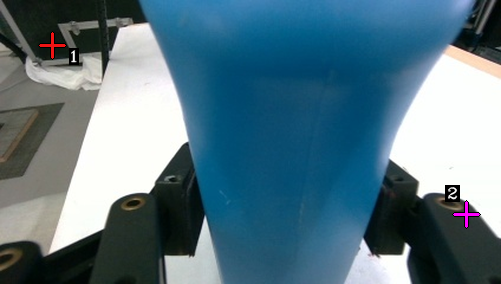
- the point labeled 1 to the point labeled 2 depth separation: 160.0 cm
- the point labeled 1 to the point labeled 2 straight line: 218.4 cm
